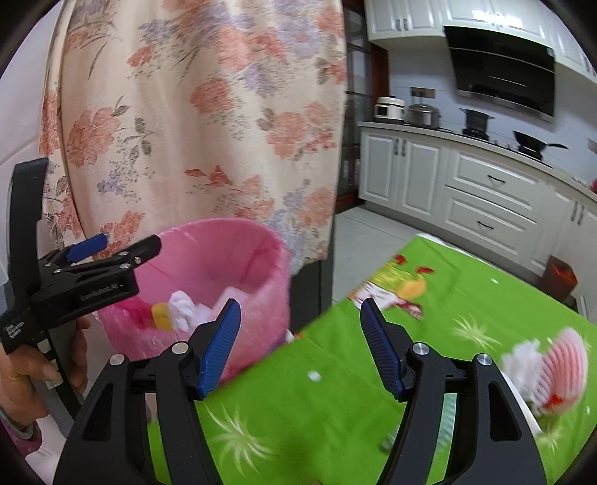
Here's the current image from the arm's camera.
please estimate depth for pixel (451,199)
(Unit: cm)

~133.7 cm.

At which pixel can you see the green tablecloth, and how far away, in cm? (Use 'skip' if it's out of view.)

(298,410), 17.0 cm

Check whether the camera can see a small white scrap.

Yes.

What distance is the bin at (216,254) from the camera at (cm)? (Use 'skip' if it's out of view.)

~37.0 cm.

